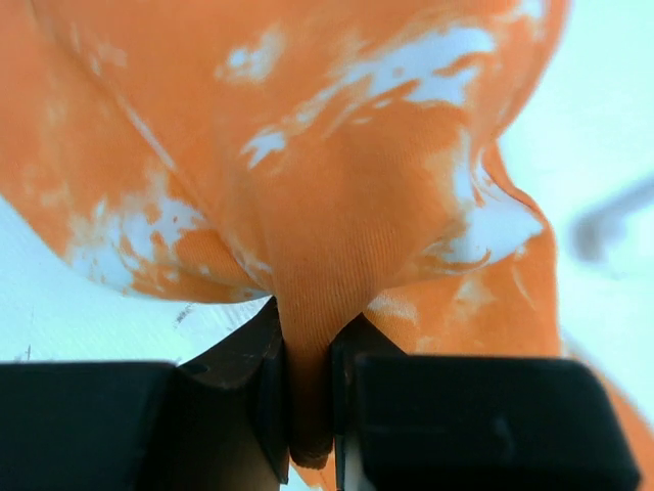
Question: camera to pixel column 13, row 339 distance pls
I need it in centimetres.
Answer: 21.1 cm

Question: How far back from the lens is pixel column 174, row 28? I need it in centimetres.
Answer: 16.7 cm

Question: between pixel column 91, row 64 and pixel column 538, row 135 which is further from camera
Answer: pixel column 538, row 135

